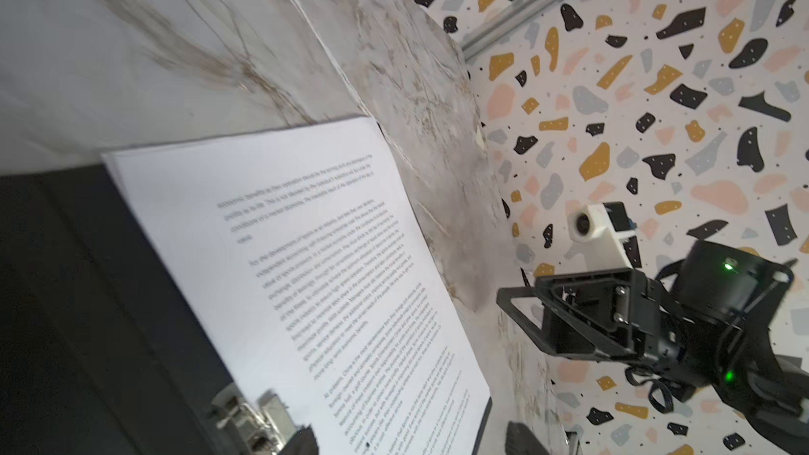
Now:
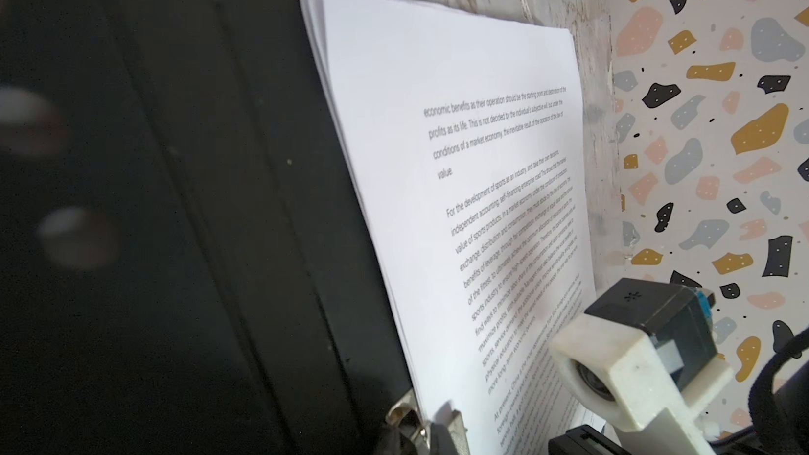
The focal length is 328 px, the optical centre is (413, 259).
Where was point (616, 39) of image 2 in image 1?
[487, 107]
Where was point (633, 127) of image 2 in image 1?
[511, 170]
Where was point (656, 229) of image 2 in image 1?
[545, 246]
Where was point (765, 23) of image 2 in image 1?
[579, 89]
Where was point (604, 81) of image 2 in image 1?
[472, 141]
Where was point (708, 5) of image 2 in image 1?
[541, 79]
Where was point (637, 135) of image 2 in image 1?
[516, 176]
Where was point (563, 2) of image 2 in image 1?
[410, 99]
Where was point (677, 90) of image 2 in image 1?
[535, 140]
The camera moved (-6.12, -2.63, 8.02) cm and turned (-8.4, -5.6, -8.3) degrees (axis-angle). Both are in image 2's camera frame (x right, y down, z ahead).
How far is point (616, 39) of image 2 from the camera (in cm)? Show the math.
Same point in image 1: (487, 107)
Lens distortion: small, but non-square pixels can throw off triangulation
Depth by eye ≈ 50.6 cm
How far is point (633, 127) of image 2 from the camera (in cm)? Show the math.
Same point in image 1: (511, 170)
Lens distortion: small
With the camera's turn undone = (511, 170) rotated by (8.4, 5.6, 8.3) degrees = (570, 131)
Disparity in x = 570 − 633 = -63 px
Pixels from centre = 570 − 413 = 157 px
Depth = (focal length × move right − pixels from centre × move ahead) / disparity = (328 × (-6.12) − 157 × 8.02) / (-63) = (-2007.36 − 1259.14) / (-63) = -3266.5 / (-63) = 51.8 cm
